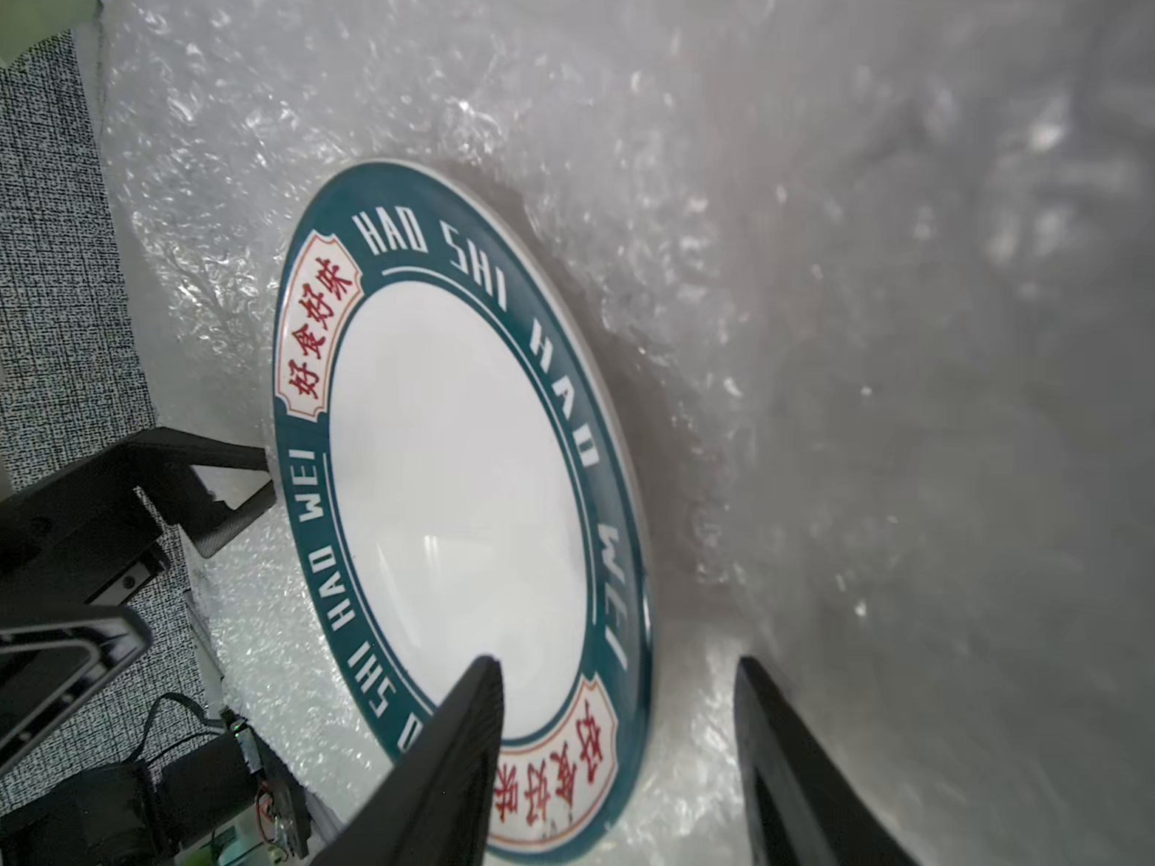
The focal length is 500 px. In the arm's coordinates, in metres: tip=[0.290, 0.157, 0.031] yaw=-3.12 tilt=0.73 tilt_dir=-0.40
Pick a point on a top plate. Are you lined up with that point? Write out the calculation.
Top plate: at (465, 506)
Spot straight below the gripper: (648, 667)
Gap right in the picture ≈ -0.068 m
Gap up in the picture ≈ 0.014 m
Picture right, in the arm's axes = (cos(yaw), sin(yaw)) = (cos(-3.12), sin(-3.12)) = (-1.000, -0.022)
Picture up, in the arm's axes = (-sin(yaw), cos(yaw)) = (0.022, -1.000)
Move = gap right × picture right + gap up × picture up = -0.068 × (-1.000, -0.022) + 0.014 × (0.022, -1.000) = (0.068, -0.013) m
Goal = tip + move = (0.290, 0.157) + (0.068, -0.013) = (0.358, 0.144) m
Distance to move = √(0.068² + (-0.013)²) = 0.069 m
Lined up (within 0.02 m)? 0.069 ≥ 0.02, so no
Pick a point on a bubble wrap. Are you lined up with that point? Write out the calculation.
Bubble wrap: at (933, 239)
Spot straight below the gripper: (648, 667)
Gap right in the picture ≈ 0.041 m
Gap up in the picture ≈ 0.076 m
Picture right, in the arm's axes = (cos(yaw), sin(yaw)) = (cos(-3.12), sin(-3.12)) = (-1.000, -0.022)
Picture up, in the arm's axes = (-sin(yaw), cos(yaw)) = (0.022, -1.000)
Move = gap right × picture right + gap up × picture up = 0.041 × (-1.000, -0.022) + 0.076 × (0.022, -1.000) = (-0.039, -0.077) m
Goal = tip + move = (0.290, 0.157) + (-0.039, -0.077) = (0.251, 0.080) m
Distance to move = √((-0.039)² + (-0.077)²) = 0.086 m
Lined up (within 0.02 m)? 0.086 ≥ 0.02, so no
